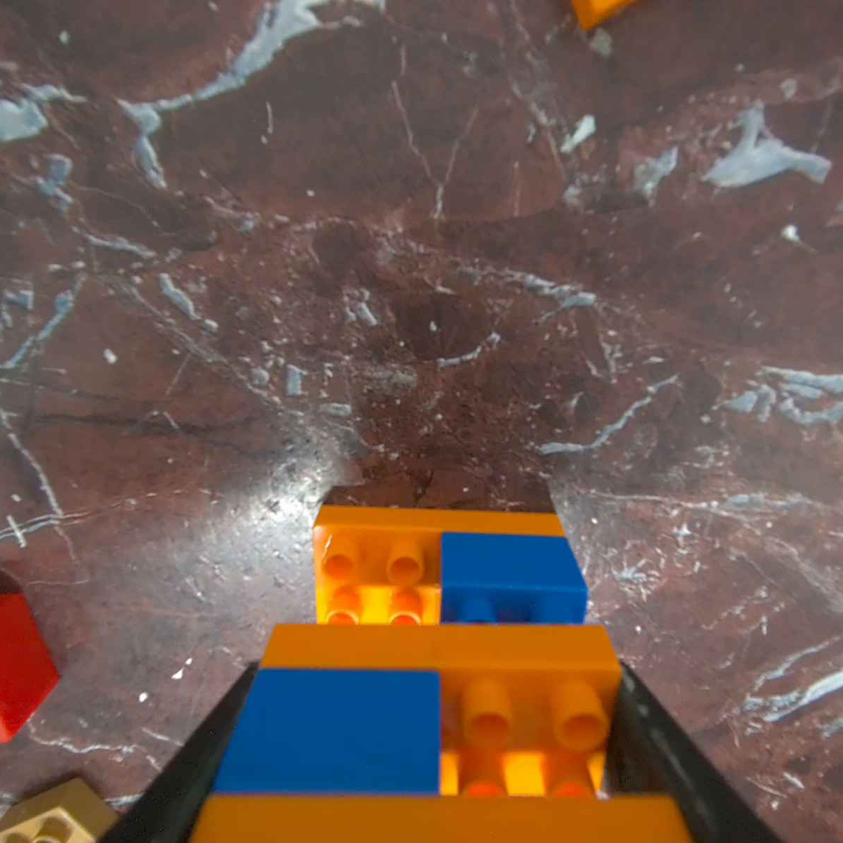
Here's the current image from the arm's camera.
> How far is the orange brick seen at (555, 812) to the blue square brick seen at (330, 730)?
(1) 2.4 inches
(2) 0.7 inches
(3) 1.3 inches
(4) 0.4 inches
(3) 1.3 inches
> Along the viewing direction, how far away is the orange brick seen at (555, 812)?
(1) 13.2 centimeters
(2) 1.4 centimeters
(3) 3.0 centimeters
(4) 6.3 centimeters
(4) 6.3 centimeters
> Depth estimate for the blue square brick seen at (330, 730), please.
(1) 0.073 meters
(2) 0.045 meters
(1) 0.073 meters
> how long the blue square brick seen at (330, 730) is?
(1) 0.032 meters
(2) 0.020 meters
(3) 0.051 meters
(1) 0.032 meters
